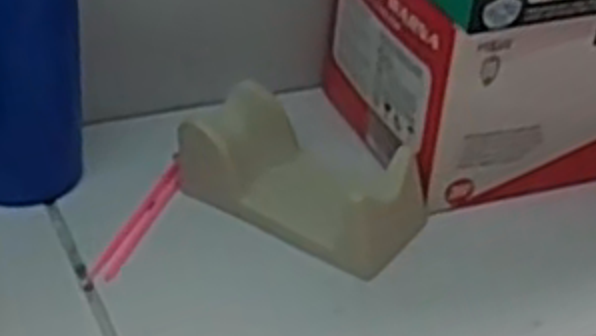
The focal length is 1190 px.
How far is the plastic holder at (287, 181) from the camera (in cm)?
47.3
